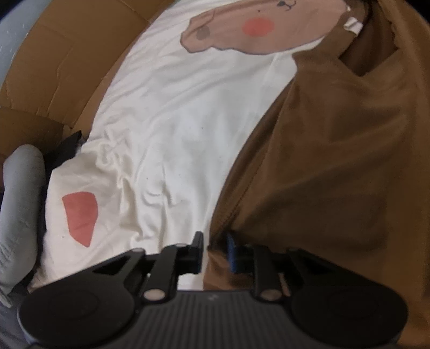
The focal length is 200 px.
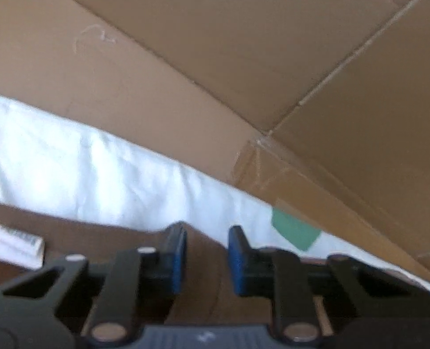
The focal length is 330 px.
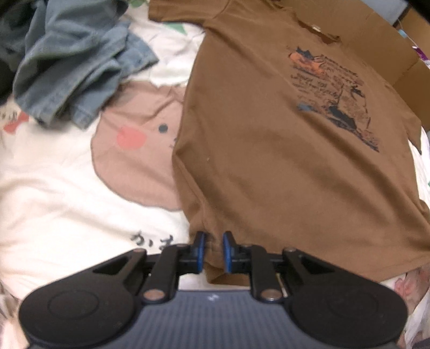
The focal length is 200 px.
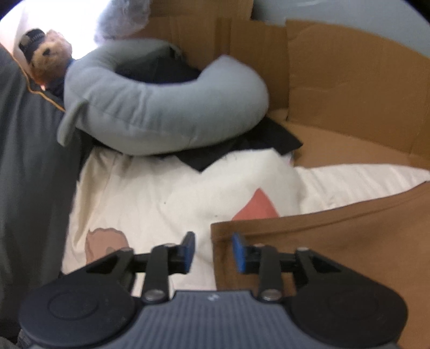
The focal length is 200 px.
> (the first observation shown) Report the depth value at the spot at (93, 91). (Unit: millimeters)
It's 330 mm away.
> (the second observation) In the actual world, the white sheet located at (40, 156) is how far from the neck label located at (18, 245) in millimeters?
Estimated: 51 mm.
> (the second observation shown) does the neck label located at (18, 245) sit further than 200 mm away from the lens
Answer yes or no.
no
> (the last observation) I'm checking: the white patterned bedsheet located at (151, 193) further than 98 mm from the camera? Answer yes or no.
yes
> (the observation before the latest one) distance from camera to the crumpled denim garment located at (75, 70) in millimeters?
Looks like 164 mm.
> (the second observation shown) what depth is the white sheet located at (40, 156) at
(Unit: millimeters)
I'd say 155 mm.
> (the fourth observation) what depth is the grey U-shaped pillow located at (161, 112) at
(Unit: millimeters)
The grey U-shaped pillow located at (161, 112) sits about 175 mm away.
